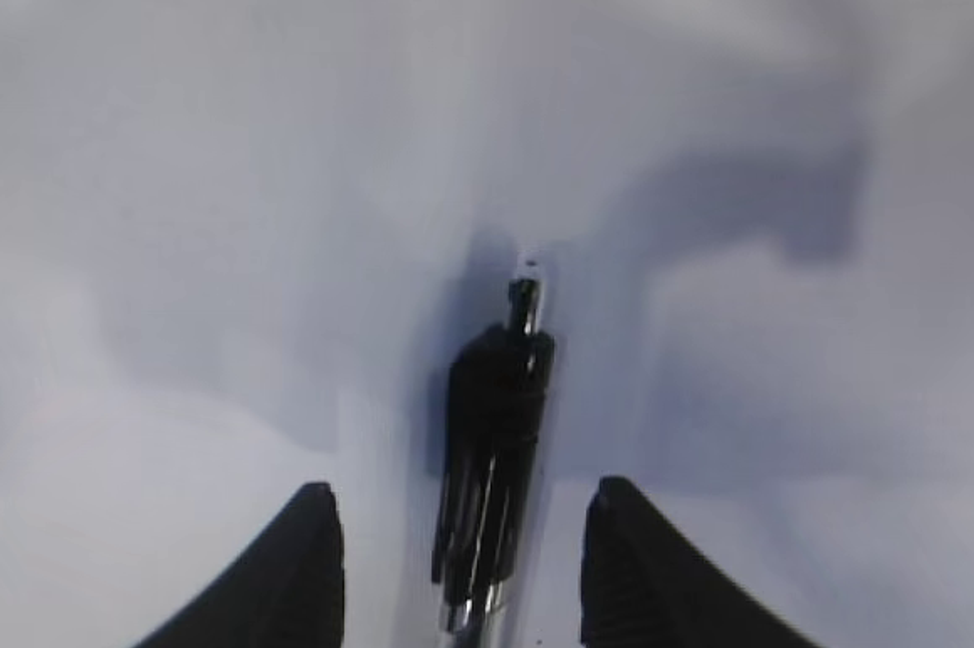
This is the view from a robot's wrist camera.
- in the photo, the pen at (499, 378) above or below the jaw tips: above
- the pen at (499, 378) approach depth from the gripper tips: 0.014 m
